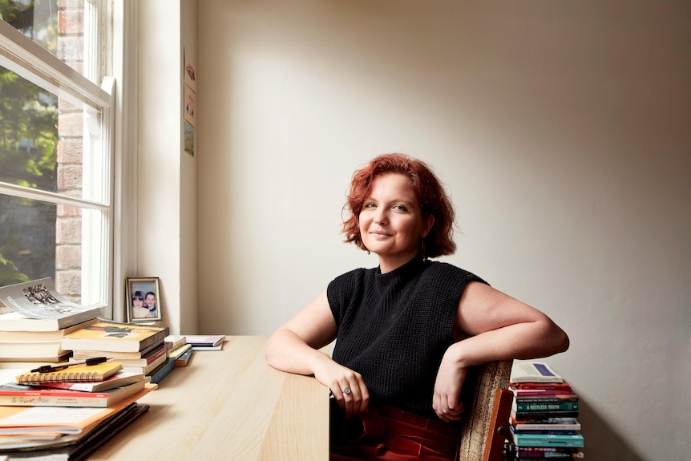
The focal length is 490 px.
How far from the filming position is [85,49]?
175 cm

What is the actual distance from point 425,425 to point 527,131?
1667 mm

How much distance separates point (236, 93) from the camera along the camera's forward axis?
2.27 metres

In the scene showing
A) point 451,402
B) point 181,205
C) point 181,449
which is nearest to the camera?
point 181,449

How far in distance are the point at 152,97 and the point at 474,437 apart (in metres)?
1.73

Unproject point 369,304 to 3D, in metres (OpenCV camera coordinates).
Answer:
(0.07, 0.21, 1.37)

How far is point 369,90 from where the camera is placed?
230 cm

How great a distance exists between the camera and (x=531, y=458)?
78.8 inches

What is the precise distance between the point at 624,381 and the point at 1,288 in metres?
2.53

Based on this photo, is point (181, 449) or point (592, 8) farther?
point (592, 8)

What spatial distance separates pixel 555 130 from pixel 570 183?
0.27m

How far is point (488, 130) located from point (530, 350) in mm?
1500

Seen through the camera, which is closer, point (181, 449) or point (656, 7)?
point (181, 449)

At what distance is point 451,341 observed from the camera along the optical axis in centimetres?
115

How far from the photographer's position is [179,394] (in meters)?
1.08

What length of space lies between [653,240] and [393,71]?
1.50m

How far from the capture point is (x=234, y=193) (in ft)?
7.42

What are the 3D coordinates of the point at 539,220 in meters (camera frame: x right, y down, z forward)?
(0.92, -0.05, 2.32)

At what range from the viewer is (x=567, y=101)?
2.35m

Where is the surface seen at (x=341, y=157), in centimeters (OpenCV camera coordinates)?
(-2, -34, 228)

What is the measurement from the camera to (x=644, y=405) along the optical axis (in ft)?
7.69

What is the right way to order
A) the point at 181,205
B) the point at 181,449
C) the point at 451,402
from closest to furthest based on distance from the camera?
the point at 181,449, the point at 451,402, the point at 181,205
